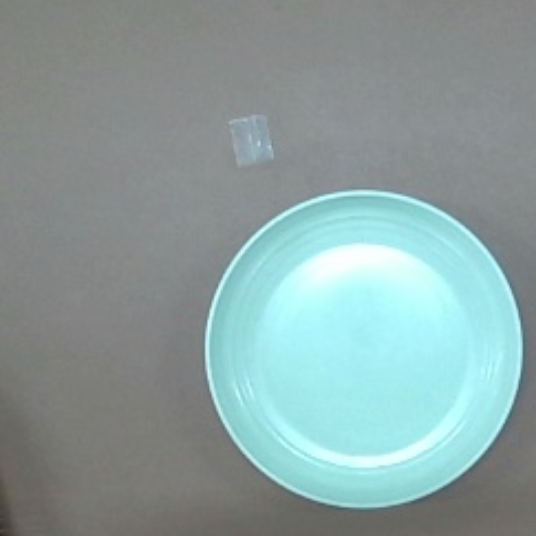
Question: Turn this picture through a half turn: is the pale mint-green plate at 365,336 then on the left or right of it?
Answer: left

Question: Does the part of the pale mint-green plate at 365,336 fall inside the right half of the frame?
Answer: yes

